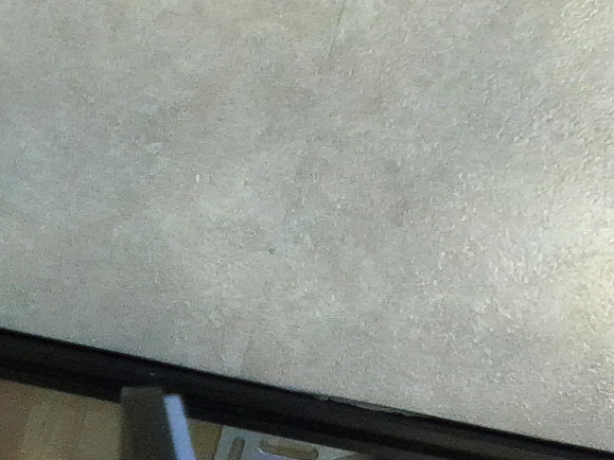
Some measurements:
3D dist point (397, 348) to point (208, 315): 3 inches
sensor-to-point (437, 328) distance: 21 inches
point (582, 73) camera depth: 19 inches
